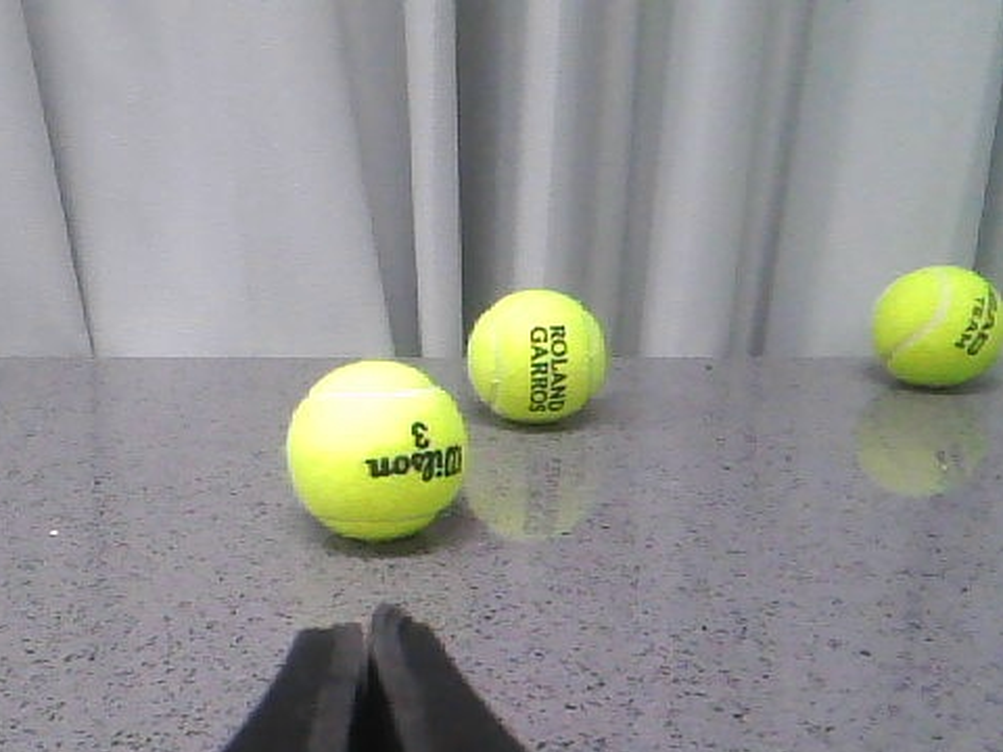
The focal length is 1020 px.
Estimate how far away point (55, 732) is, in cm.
28.6
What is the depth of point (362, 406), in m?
0.367
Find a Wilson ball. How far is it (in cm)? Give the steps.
Pixel: (377, 452)
Edge pixels: (378, 360), (378, 542)
Apparent size = 542 − 360 = 182 px
True size ≈ 6.8 cm
Depth = focal length × true size ÷ apparent size = 1020 × 6.8 ÷ 182 = 38.1 cm
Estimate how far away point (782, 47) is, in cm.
59.9
